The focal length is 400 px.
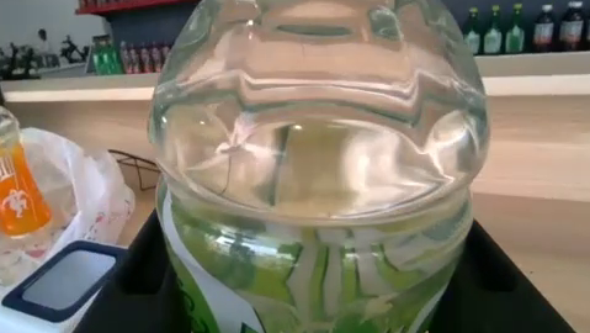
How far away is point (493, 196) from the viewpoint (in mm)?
520

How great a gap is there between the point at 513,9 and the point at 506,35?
0.111 meters

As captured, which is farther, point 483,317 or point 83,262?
point 83,262

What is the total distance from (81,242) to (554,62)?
1.726 ft

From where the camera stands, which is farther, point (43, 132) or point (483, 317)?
point (43, 132)

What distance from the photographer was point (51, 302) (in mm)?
319

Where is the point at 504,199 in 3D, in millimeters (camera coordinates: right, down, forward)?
(258, 41, 511)

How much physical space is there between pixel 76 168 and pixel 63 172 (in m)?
0.059

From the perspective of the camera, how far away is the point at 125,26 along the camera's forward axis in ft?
6.938

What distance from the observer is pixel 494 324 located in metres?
0.071

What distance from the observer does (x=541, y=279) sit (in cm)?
37.9

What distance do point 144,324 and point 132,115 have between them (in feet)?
2.481

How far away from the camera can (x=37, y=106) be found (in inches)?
33.09

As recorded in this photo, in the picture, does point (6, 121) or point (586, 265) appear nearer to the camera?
point (586, 265)

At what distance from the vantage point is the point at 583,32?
1513 millimetres

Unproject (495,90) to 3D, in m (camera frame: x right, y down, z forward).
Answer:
(0.196, -0.074, 0.409)

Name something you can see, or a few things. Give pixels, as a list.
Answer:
- green-labelled bottle (320,151)

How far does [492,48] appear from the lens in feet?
5.399
